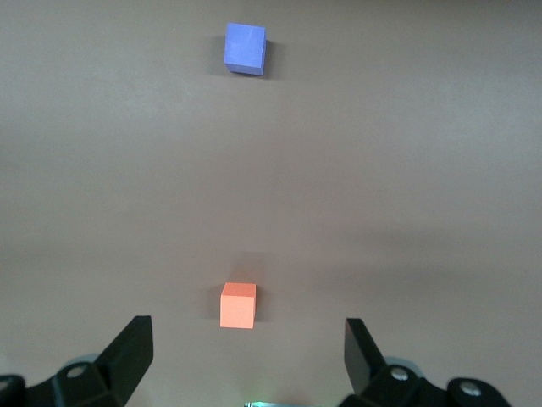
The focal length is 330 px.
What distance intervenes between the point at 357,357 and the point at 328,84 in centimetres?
53.0

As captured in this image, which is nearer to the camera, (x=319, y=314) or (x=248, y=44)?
(x=248, y=44)

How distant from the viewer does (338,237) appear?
630 mm

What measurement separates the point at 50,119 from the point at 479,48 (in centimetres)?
77.2

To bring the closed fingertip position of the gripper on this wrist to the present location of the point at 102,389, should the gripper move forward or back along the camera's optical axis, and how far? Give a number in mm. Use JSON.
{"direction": "back", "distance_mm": 60}

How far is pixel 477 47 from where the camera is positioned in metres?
0.56

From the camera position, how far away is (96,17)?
55.6 centimetres

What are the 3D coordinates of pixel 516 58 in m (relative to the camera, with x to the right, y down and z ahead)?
(0.424, -0.254, 0.567)

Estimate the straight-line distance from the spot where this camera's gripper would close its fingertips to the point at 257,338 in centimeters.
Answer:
55.2

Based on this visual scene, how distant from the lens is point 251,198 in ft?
2.02

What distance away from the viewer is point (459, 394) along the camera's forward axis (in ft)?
0.31

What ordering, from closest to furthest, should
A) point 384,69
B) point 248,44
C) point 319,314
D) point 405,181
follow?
point 248,44 < point 384,69 < point 405,181 < point 319,314

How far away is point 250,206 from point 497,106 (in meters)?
0.48

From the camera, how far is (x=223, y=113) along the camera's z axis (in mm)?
586

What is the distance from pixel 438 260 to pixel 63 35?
798 mm

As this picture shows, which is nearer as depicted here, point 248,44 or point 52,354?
point 248,44

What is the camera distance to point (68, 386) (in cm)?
9.9

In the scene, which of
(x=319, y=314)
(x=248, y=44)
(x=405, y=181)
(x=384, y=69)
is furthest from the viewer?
(x=319, y=314)

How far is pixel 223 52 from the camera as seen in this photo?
566 millimetres

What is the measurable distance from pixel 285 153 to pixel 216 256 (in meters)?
0.24

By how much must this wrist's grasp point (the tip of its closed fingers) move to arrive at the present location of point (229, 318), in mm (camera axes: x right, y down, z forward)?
(-68, 148, 436)

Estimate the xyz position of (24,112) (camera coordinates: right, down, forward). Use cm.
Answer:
(-44.9, -16.7, 58.6)

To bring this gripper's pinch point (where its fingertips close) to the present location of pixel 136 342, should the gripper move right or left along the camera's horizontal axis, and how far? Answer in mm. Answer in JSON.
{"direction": "left", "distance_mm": 45}

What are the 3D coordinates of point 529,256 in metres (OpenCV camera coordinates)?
(0.502, 0.101, 0.635)

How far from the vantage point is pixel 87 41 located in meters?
0.56

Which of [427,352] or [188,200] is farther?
[427,352]

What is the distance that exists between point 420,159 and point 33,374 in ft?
2.95
